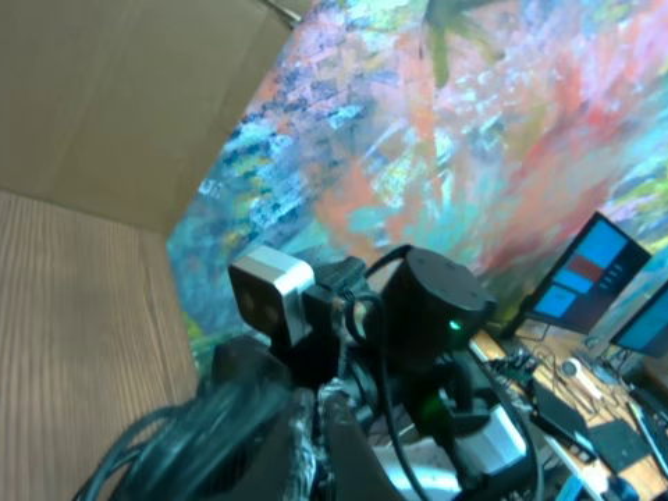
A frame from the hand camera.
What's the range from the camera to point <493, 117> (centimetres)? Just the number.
102.7

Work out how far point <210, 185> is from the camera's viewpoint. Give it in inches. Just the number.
33.1

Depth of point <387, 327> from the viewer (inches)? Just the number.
11.1

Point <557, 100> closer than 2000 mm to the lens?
Yes.

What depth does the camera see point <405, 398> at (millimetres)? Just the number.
323

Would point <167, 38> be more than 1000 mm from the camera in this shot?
No.

